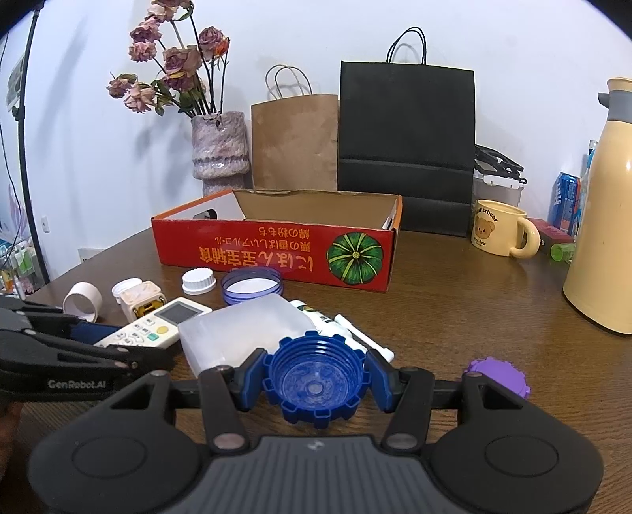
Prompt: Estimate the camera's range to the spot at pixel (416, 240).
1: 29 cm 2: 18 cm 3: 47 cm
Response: 3

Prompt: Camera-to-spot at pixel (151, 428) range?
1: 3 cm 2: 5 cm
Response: 2

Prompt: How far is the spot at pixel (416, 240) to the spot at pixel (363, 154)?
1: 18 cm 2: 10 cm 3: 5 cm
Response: 1

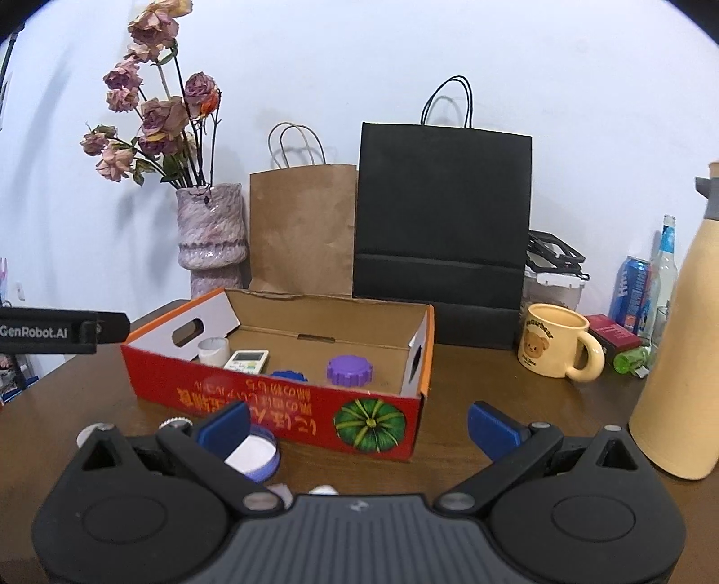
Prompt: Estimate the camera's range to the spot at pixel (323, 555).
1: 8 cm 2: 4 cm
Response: 2

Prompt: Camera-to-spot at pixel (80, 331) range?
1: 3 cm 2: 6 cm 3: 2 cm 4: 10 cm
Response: 4

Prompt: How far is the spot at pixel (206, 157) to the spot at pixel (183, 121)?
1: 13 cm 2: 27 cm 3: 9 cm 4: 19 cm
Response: 4

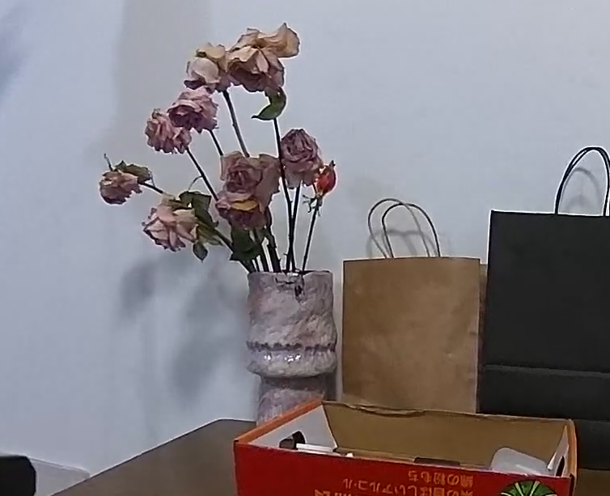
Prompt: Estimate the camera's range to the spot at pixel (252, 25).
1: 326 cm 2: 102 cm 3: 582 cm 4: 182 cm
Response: 2

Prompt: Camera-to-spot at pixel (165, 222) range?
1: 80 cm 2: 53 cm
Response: 1

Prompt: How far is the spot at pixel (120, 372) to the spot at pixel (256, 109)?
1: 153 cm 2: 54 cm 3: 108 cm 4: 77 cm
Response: 2

